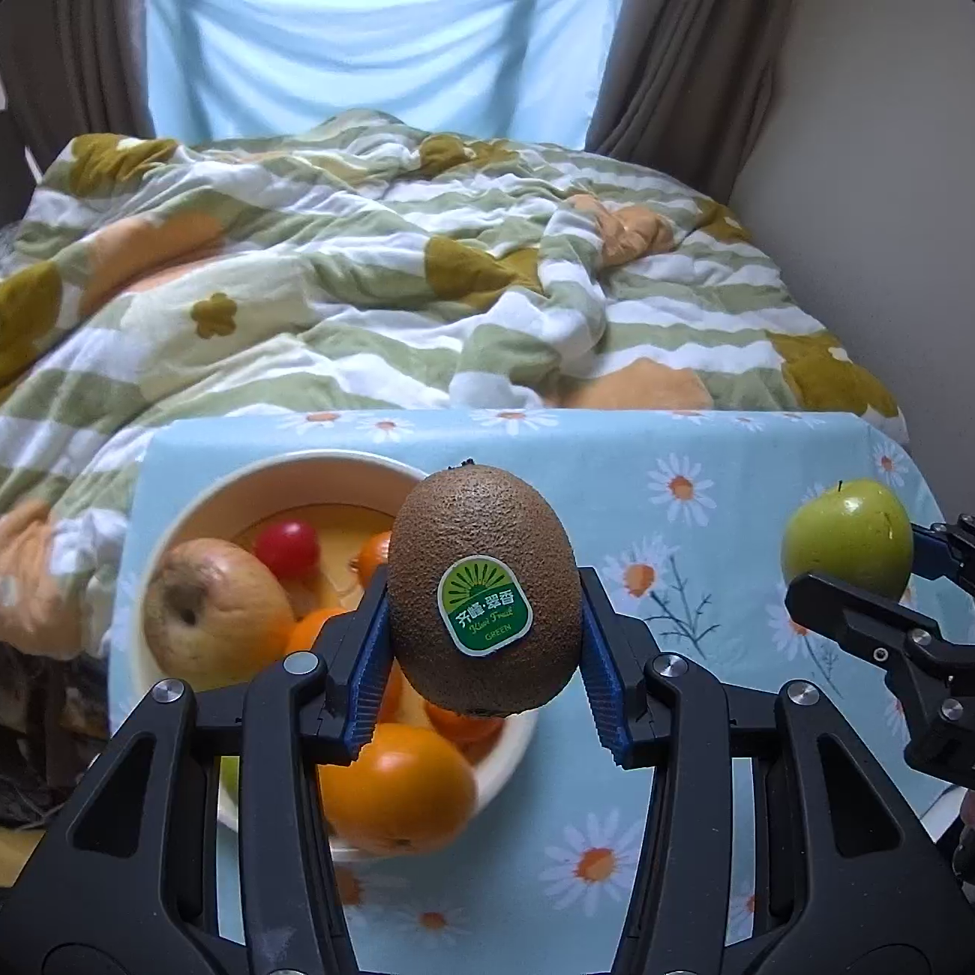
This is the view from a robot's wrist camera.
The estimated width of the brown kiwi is 1.8 inches.
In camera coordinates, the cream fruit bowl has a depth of 9.1 inches.
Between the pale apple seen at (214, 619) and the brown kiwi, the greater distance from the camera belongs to the pale apple.
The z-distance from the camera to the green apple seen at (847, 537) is 4.3 inches.
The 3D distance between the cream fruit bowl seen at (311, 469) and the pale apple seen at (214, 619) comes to 4.0 inches.
